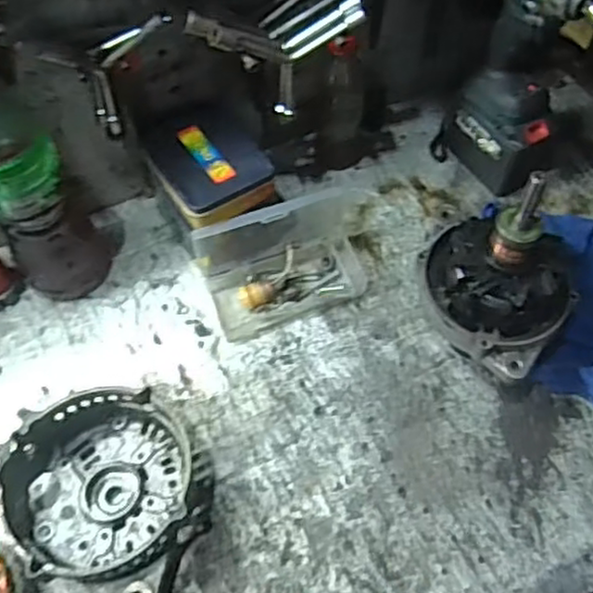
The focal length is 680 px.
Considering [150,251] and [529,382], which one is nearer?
[529,382]

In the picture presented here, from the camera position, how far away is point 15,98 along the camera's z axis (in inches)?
24.06

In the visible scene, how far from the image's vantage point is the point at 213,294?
72.9 centimetres

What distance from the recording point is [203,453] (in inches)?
25.93

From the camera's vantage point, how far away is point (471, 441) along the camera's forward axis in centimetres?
65.4

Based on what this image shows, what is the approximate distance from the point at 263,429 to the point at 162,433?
9.2 cm

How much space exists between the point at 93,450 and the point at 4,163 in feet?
0.858

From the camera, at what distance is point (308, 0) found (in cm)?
61.5

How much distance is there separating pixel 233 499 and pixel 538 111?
0.515m

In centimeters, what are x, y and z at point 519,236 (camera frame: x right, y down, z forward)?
(18.6, -5.0, 54.8)

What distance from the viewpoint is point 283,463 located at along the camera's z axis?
0.650 meters

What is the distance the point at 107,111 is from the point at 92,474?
1.068ft

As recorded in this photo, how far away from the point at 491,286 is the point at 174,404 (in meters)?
0.320

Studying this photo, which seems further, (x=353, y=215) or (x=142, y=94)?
(x=353, y=215)

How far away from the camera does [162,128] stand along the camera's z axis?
2.287 feet

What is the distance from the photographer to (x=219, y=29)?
1.841 feet

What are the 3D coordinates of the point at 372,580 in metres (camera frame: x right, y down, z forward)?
(0.067, 0.239, 0.601)

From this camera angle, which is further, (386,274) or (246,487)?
(386,274)

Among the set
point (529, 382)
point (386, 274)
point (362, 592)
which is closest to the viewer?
point (362, 592)

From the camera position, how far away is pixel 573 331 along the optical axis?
2.168 ft

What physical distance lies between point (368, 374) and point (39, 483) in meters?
0.310

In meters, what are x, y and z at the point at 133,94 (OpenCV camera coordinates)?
(-0.161, -0.202, 0.684)

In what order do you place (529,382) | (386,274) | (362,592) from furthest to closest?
(386,274) > (529,382) > (362,592)
